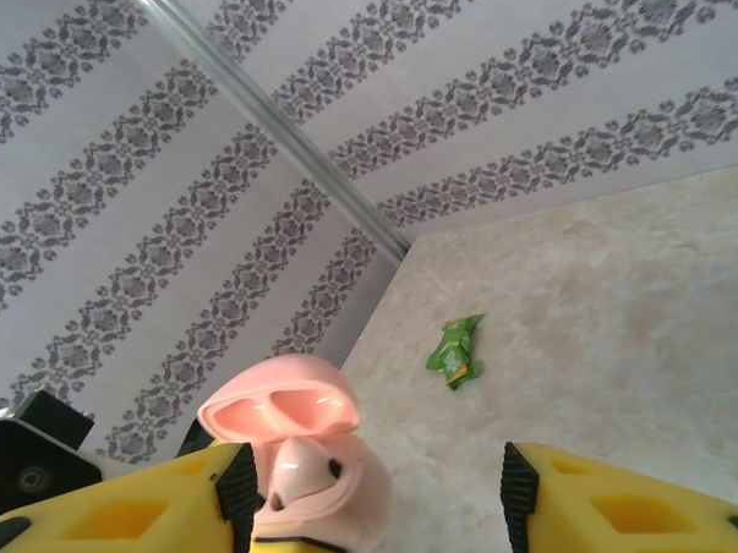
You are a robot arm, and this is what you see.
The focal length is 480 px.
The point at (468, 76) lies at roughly sixty-one centimetres from the camera.
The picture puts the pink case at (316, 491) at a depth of eleven centimetres.
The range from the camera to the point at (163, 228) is seventy-four centimetres.
